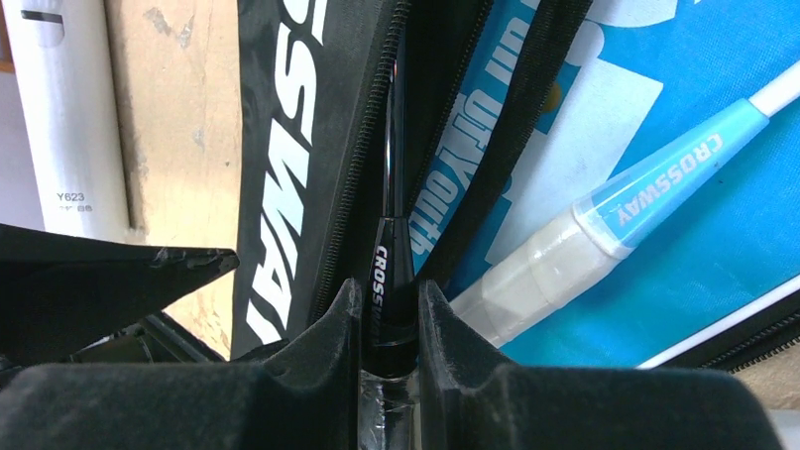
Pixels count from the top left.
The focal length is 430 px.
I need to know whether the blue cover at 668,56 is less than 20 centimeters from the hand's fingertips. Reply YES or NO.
YES
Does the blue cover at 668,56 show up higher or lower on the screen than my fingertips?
higher
